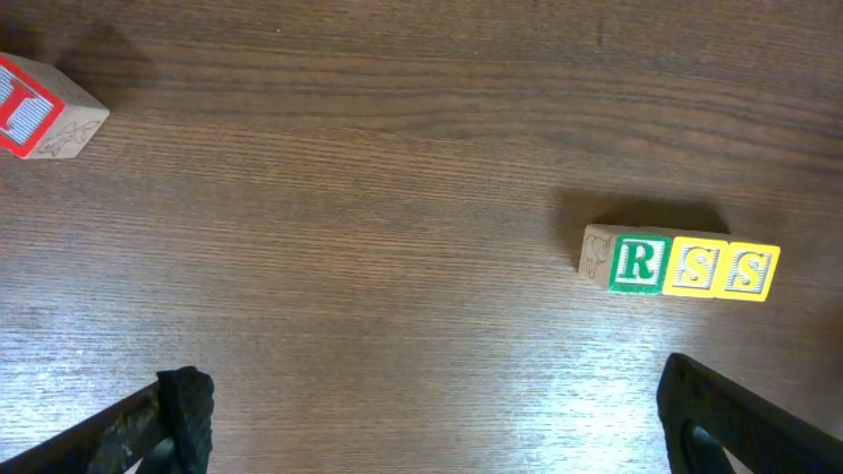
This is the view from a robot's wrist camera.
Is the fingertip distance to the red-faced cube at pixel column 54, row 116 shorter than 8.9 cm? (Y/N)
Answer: N.
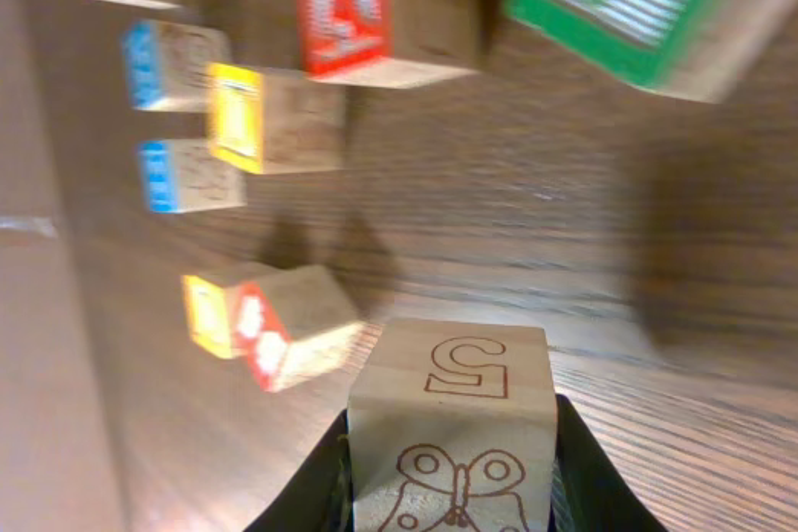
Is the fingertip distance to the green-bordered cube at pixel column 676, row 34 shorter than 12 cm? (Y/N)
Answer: Y.
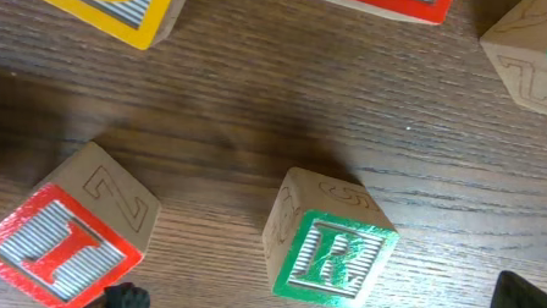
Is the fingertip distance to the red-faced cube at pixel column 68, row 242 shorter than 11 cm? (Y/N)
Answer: Y.
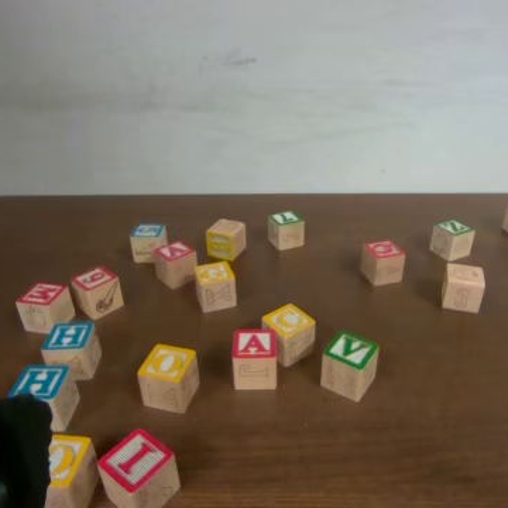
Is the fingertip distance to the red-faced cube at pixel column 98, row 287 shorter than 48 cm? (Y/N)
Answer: Y.
